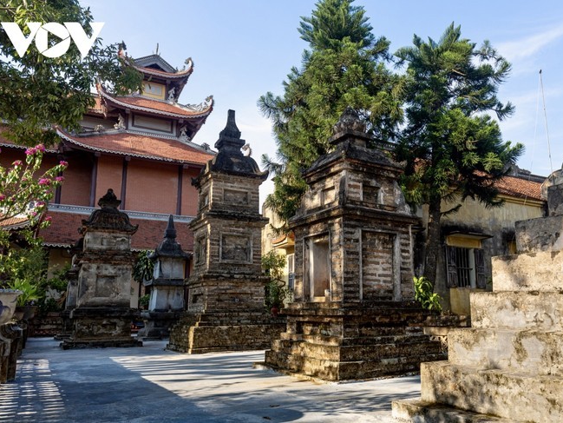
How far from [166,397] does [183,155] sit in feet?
83.7

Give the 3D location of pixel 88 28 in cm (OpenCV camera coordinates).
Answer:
(-301, -285, 743)

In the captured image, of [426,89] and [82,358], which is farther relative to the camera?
[426,89]

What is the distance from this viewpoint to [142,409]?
531cm

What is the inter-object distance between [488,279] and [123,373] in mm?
14619

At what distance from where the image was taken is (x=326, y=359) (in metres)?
7.35

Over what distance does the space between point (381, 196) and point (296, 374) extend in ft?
11.9

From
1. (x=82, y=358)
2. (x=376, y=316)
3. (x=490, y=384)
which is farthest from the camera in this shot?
(x=82, y=358)

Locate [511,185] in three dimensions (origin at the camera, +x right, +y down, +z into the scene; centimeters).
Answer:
(1048, -119, 2119)

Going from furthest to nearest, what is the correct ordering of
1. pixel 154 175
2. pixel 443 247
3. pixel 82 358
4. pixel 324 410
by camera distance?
pixel 154 175 > pixel 443 247 > pixel 82 358 > pixel 324 410

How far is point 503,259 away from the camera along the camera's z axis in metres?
4.12

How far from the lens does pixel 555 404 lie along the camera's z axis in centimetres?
322

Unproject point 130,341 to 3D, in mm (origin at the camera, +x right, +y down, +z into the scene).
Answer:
(-4620, 3986, 14576)

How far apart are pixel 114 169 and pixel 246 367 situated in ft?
73.7

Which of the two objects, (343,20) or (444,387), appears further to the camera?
(343,20)

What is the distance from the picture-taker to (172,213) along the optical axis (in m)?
29.5

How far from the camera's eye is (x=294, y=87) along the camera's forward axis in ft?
61.1

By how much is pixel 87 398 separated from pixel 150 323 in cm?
1244

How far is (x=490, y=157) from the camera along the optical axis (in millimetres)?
15216

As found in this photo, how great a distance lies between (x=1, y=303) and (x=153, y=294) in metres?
14.2

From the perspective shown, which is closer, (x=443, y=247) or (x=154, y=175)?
(x=443, y=247)

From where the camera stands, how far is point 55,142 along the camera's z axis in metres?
8.38

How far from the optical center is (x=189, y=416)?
4952mm
